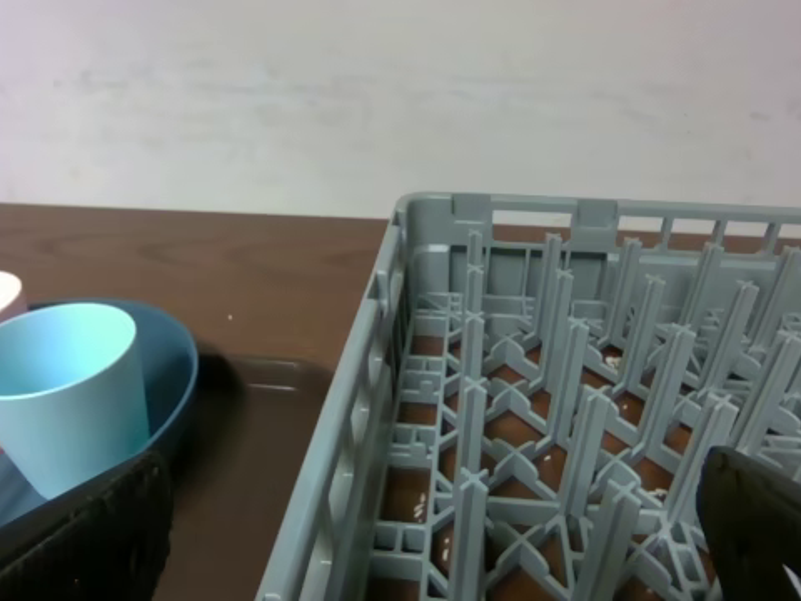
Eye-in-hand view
(1) Pulling the light blue cup toward the side edge of the photo it's closest to: left or right?
Solution: left
(2) If a perception system reported the light blue cup's side relative to the gripper in the camera view with left and right swapped by a bug, which side would it report, left or right?
Solution: right
(3) Placing a thin print of this photo face up on a lightbox and looking down, which side would the brown tray at (236, 466) appear on: left or right?
Solution: left
(4) If this photo were flipped top to bottom, which half would the part of the brown tray at (236, 466) appear in, right or left?
Solution: left
